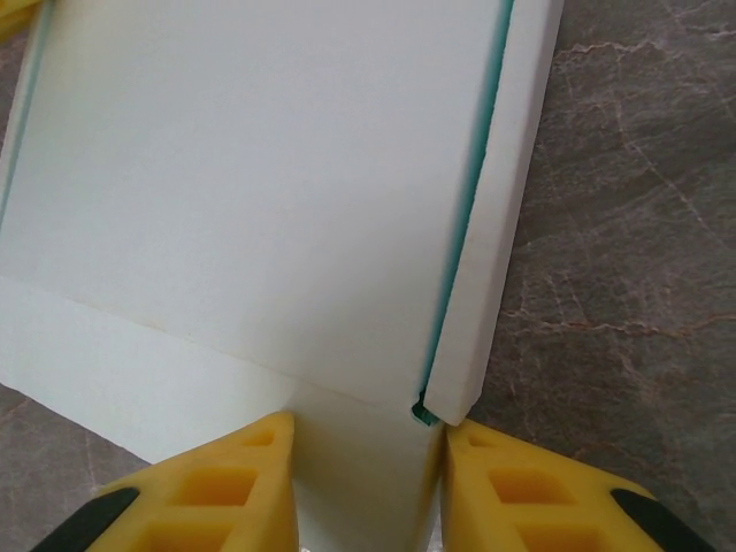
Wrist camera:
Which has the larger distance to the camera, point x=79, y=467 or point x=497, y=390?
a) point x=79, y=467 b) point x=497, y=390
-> a
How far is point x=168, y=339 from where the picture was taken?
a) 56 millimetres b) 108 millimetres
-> b
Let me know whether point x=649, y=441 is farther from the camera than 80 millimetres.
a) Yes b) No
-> a
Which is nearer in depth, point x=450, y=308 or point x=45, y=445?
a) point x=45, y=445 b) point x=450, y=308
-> b
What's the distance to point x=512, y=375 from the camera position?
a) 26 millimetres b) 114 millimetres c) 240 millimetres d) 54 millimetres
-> b
